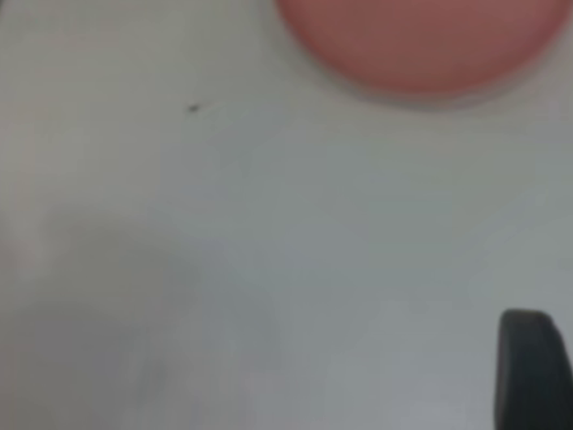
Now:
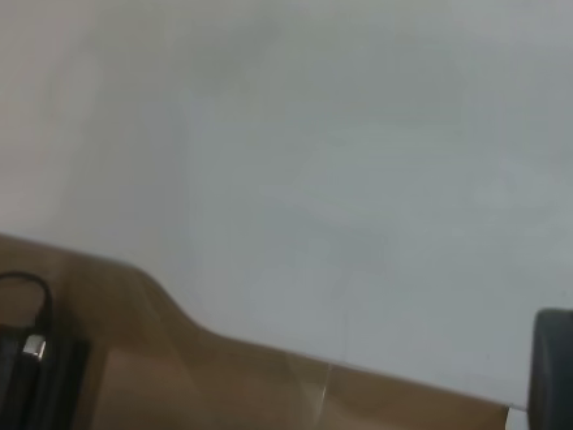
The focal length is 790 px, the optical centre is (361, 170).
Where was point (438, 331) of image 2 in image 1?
out of view
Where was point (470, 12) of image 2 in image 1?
[506, 275]
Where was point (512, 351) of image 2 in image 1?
out of view
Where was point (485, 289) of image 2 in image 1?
out of view
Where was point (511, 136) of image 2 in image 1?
hidden
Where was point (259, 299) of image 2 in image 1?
out of view
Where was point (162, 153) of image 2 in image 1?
[191, 418]
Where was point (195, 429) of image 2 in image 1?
out of view
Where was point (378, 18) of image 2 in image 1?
[411, 278]
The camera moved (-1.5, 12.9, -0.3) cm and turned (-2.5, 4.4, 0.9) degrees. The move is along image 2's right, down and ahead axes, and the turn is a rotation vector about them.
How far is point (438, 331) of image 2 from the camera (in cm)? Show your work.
In image 1: out of view, so can't triangulate
Depth ≈ 40.2 cm
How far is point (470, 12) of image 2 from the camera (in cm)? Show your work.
In image 1: (506, 275)
Lens distortion: small
Without the rotation = (506, 275) rotated by (2.5, -4.4, -0.9) degrees = (445, 237)
Disparity in y = 237 - 12 = 225 px
Pixels from centre = 237 - 170 = 67 px
Depth = (focal length × move down - pixels from centre × move ahead) / disparity = (790 × 12.9 - 67 × (-0.3)) / 225 = (10191 - (-20.1)) / 225 = 10211.1 / 225 = 45.4 cm
